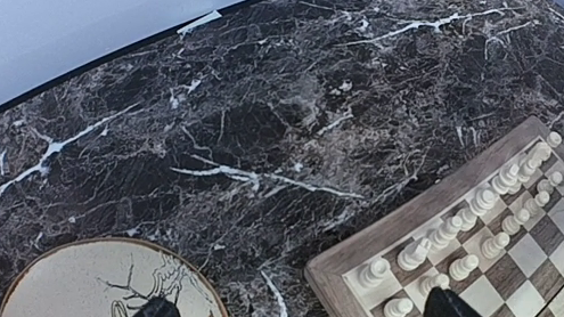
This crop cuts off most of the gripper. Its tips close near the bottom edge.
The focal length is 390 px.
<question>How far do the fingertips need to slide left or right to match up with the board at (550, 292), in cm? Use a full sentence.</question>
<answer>The left-right offset of the board at (550, 292) with respect to the end effector is 20.7cm right.</answer>
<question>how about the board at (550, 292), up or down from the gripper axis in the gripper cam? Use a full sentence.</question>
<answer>As shown by the wrist cam, the gripper reaches the board at (550, 292) in aim by moving down.</answer>
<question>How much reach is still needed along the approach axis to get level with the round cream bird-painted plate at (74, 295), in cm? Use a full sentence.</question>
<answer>For the fingertips to be even with the round cream bird-painted plate, the arm must advance 10.4cm.</answer>
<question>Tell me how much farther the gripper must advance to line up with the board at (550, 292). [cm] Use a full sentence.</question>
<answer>For the fingertips to be even with the board at (550, 292), the arm must advance 10.5cm.</answer>
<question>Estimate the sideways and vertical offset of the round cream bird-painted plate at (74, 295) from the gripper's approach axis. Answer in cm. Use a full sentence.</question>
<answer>The in-plane displacement from the gripper axis to the round cream bird-painted plate at (74, 295) amounts to 17.5cm left and 14.7cm down.</answer>
